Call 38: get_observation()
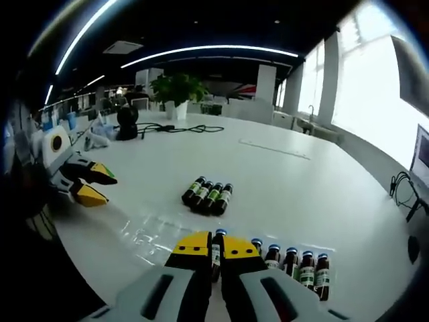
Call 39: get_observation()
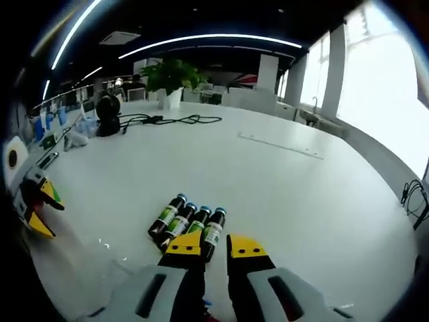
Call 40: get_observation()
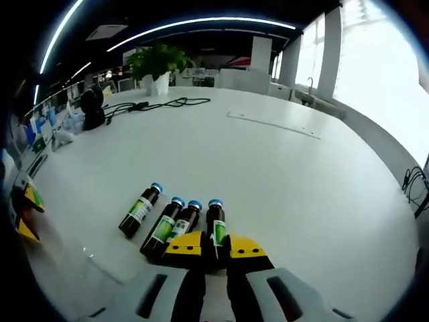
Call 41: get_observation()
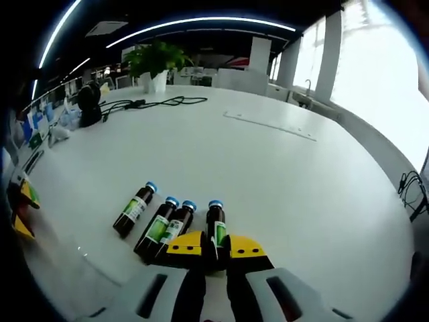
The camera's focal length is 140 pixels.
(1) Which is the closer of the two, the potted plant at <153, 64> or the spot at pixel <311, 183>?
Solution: The spot at pixel <311, 183>.
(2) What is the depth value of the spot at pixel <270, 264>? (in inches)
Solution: Approximately 2.5 inches.
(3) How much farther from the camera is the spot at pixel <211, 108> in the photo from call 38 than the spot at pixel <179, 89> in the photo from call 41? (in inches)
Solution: 122.2 inches.
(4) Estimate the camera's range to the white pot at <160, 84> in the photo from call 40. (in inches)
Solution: Approximately 25.7 inches.
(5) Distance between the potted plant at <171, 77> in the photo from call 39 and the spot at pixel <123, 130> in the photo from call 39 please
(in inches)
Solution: Approximately 16.0 inches.
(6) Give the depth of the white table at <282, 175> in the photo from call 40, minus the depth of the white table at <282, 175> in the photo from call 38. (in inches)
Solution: -5.6 inches.
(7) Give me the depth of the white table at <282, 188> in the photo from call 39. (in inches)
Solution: Approximately 9.2 inches.
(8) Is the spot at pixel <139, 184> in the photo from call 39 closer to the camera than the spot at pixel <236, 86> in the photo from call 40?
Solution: Yes.
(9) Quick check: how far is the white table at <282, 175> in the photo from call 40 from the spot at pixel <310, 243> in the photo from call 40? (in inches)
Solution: Approximately 4.5 inches.
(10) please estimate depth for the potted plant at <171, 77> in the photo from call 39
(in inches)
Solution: Approximately 23.7 inches.
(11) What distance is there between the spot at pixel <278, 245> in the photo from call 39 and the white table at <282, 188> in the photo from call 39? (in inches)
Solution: Approximately 4.6 inches.
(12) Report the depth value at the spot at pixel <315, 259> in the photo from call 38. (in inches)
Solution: Approximately 4.7 inches.
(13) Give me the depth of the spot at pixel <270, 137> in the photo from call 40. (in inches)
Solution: Approximately 12.1 inches.
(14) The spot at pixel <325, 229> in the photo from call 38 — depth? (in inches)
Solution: Approximately 7.1 inches.
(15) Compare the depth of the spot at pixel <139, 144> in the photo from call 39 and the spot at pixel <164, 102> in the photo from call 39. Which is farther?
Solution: The spot at pixel <164, 102> in the photo from call 39.
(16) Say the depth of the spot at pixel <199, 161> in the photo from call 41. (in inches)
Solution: Approximately 8.4 inches.
